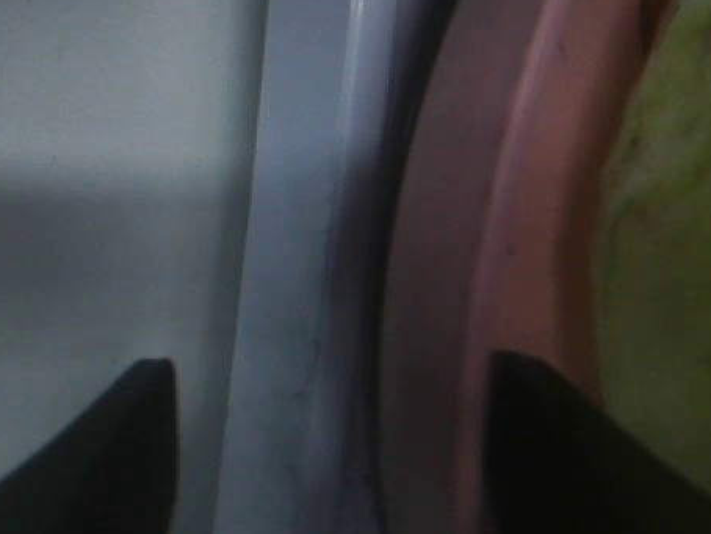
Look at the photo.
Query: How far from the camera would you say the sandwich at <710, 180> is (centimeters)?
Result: 13.2
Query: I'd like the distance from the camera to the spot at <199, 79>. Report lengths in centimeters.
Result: 15.4
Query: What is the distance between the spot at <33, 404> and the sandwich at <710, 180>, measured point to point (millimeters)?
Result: 128
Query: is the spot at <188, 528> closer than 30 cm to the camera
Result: Yes.
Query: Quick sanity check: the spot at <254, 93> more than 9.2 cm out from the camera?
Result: Yes.
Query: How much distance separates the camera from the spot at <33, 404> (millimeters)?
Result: 150
